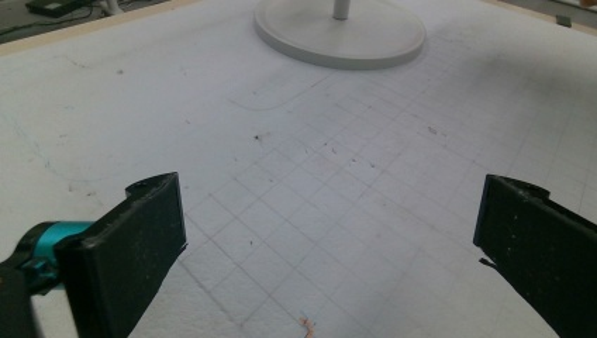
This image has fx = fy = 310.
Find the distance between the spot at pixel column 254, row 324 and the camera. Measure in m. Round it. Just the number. 0.15
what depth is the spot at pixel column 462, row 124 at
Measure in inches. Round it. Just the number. 10
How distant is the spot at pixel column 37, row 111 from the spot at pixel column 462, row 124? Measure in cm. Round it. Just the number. 35
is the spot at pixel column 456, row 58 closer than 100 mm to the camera No.
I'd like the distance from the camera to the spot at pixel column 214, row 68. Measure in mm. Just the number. 296
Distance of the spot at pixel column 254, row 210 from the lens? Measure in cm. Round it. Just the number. 19
